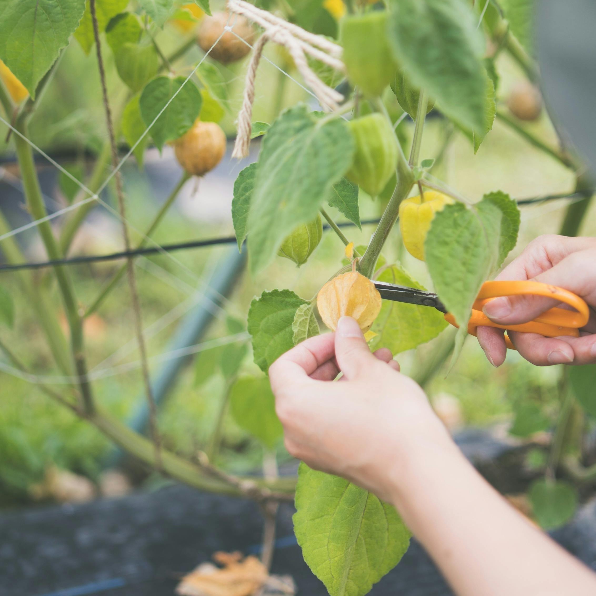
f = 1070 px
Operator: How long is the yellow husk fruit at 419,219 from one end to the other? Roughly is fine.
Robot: It's about 0.05 m long.
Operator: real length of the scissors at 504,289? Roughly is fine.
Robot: Best guess, 0.17 m.
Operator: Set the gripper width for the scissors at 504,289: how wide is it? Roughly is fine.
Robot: Looks like 0.05 m.
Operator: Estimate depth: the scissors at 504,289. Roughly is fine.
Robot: I'd estimate 0.81 m.
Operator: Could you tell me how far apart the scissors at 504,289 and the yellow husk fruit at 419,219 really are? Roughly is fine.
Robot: roughly 0.09 m
